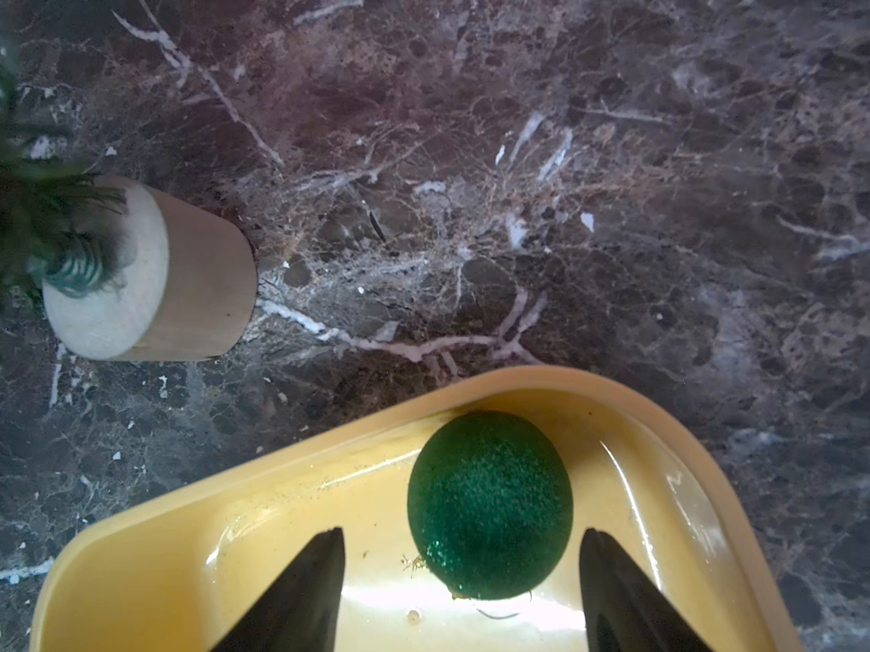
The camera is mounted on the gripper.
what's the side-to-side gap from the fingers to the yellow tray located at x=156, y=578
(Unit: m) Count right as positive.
-0.133
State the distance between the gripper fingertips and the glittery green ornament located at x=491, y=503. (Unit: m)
0.017
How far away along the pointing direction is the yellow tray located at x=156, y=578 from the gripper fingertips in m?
0.038
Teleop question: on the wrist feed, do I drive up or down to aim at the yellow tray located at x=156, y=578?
down
